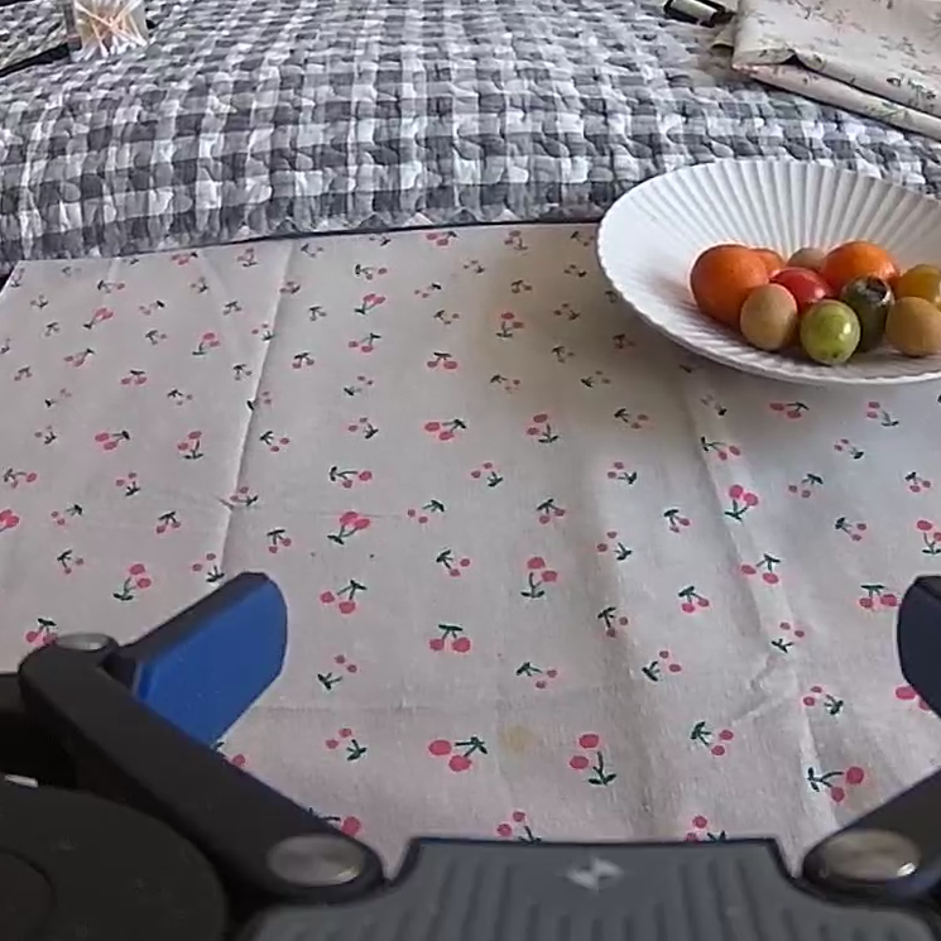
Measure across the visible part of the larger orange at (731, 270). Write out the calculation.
Real span: about 3.7 cm
Endpoints: (703, 310), (748, 247)
Span in pixels = sqrt((748 - 703)^2 + (310 - 247)^2) = 77 px
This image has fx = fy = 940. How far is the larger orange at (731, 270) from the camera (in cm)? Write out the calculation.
Distance = focal length * real span / span in pixels = 940 * 3.7 / 77 = 45.2 cm
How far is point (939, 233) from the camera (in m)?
0.499
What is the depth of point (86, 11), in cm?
63.3
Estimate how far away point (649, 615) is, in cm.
32.3
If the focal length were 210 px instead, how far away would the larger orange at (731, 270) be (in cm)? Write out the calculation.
Distance = focal length * real span / span in pixels = 210 * 3.7 / 77 = 10.1 cm
